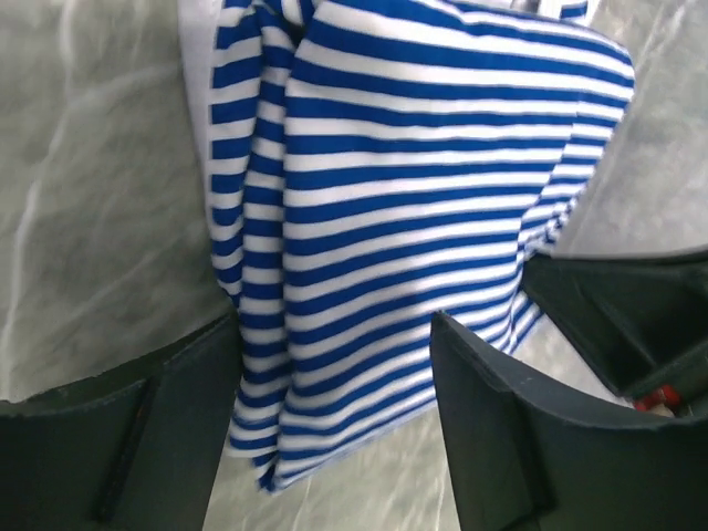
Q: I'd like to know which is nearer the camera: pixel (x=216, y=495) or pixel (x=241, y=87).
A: Pixel (x=241, y=87)
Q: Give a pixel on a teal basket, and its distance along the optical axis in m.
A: This photo doesn't show any teal basket.
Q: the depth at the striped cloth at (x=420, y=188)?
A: About 0.141 m
